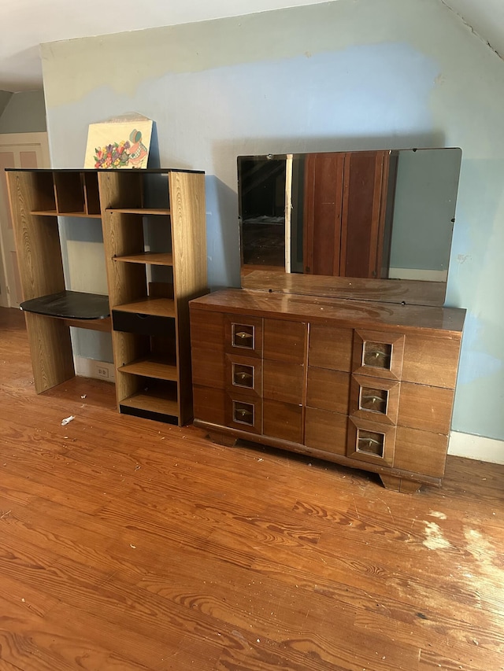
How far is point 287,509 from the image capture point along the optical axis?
2102 millimetres

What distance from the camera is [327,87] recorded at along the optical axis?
7.74 ft

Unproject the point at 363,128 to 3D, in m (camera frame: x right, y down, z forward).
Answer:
(0.55, -1.02, 2.34)

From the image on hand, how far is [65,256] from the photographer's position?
11.1 feet

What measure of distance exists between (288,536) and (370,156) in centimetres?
174

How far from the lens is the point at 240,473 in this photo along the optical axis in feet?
7.74

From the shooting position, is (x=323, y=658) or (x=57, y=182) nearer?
(x=323, y=658)

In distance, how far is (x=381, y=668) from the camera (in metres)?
1.41

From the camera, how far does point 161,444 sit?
2.63 meters

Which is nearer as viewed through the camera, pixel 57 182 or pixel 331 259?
pixel 331 259

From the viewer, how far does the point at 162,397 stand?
3043mm

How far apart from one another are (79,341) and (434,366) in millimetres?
2551

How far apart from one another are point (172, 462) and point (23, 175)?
79.8 inches

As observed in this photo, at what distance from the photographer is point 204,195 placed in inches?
107

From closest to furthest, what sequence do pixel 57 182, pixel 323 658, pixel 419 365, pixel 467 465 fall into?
pixel 323 658 → pixel 419 365 → pixel 467 465 → pixel 57 182

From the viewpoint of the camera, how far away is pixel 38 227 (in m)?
3.17

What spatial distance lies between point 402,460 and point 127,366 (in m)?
1.72

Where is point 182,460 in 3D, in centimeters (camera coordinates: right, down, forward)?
(-36, 65, 248)

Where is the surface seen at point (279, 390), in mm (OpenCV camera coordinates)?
(136, 276, 2373)

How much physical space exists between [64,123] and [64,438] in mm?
2015

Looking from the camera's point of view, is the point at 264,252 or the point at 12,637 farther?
the point at 264,252

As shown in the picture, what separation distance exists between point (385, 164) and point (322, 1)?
0.84 metres

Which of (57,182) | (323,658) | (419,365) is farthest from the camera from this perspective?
(57,182)
